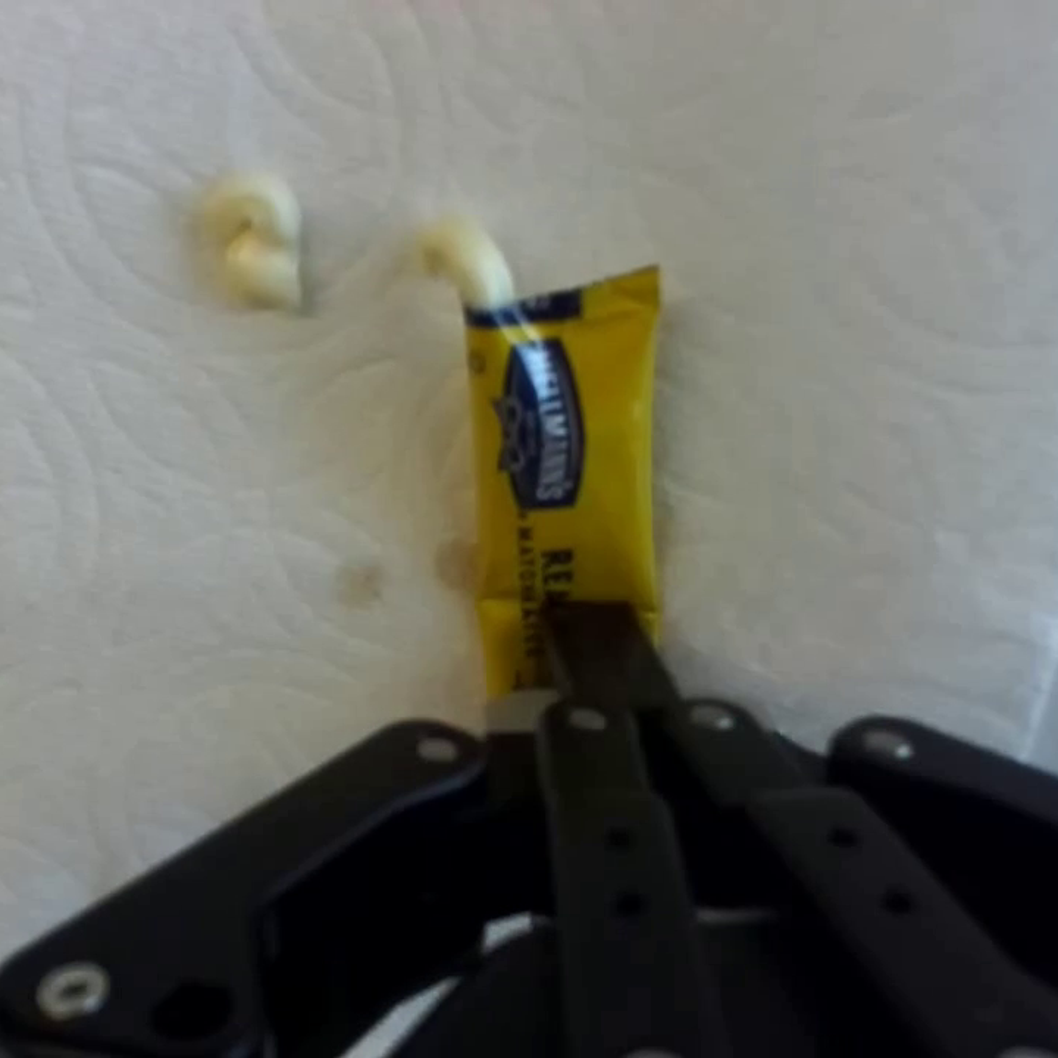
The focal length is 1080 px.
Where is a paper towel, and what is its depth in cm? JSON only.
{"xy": [898, 171], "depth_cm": 13.7}
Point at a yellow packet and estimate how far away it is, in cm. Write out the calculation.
Pixel: (559, 347)
Opposite edges: (476, 484), (649, 478)
Size in pixels = sqrt((649 - 476)^2 + (484 - 478)^2) = 173 px
Physical size: about 2.5 cm
Distance = focal length * physical size / size in pixels = 1080 * 2.5 / 173 = 15.6 cm
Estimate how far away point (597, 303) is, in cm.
15.0
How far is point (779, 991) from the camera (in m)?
0.087
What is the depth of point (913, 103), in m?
0.134
